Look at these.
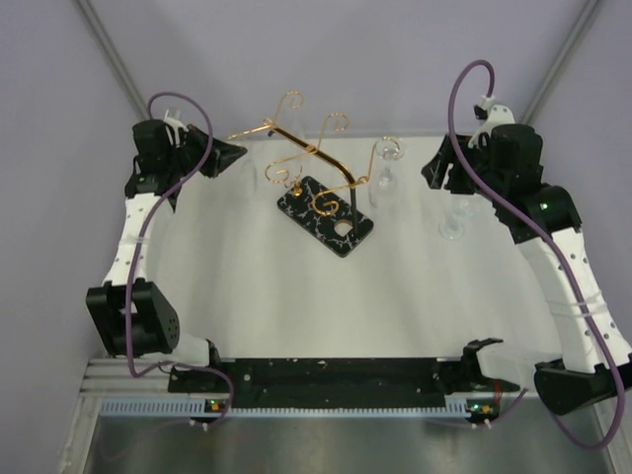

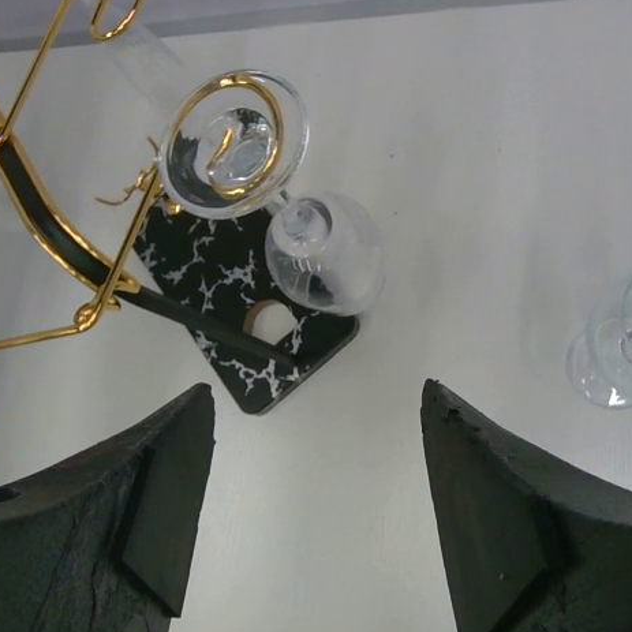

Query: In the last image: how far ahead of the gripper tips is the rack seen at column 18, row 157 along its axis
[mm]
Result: Around 182 millimeters forward.
